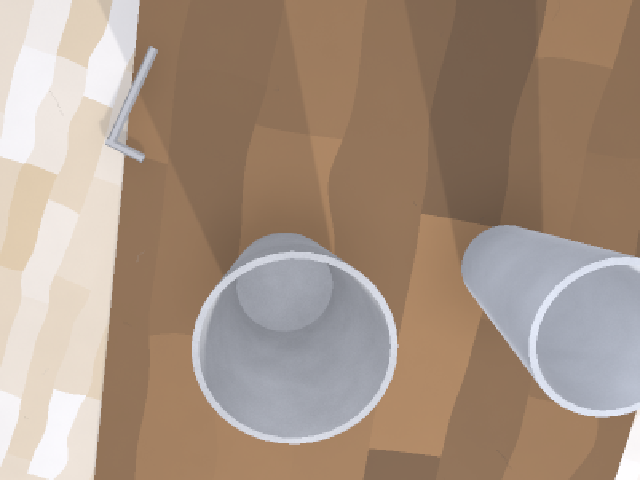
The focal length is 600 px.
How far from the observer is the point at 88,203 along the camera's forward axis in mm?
326

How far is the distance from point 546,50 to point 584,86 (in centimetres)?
3.0

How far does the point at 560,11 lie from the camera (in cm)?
33.0

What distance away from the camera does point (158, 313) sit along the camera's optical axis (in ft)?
1.126

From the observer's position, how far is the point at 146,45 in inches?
12.21

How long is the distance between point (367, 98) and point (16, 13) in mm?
189

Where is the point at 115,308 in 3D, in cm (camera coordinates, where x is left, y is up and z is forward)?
(11.8, -4.0, 34.0)

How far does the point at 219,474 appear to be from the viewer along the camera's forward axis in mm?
371

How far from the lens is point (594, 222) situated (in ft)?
1.175

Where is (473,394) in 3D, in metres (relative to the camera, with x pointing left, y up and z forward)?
(-0.092, -0.094, 0.375)

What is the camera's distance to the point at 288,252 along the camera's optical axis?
24.4 centimetres

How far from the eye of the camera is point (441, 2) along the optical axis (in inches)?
12.67
